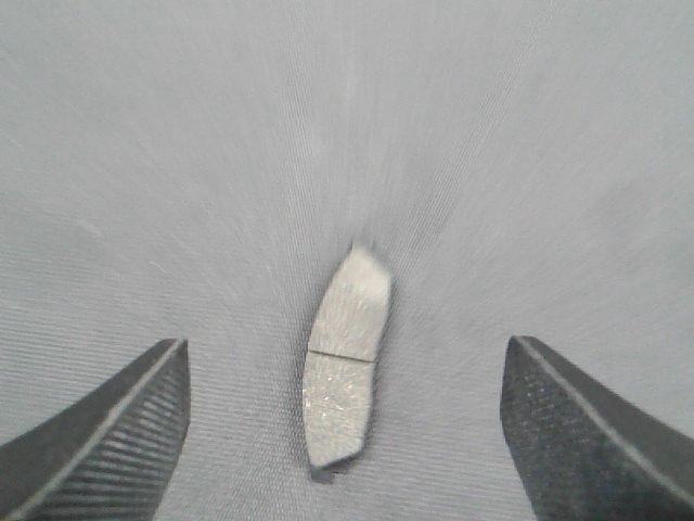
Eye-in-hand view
Q: what is distance of point (297, 221) to the camera
In cm, please.
A: 30.1
Q: depth from camera for point (53, 84)
In cm, please.
A: 33.0
Q: Estimate the distance that separates point (53, 84) and point (239, 135). In cm, please.
A: 12.0
Q: Give me the depth of point (1, 182). In cm, please.
A: 30.9
Q: how far away is point (115, 411) from the camera in this shot
In cm, please.
A: 8.5
Q: How far would I have to move to get from point (115, 411) to point (465, 456) in a straight line? In cm, please.
A: 21.5
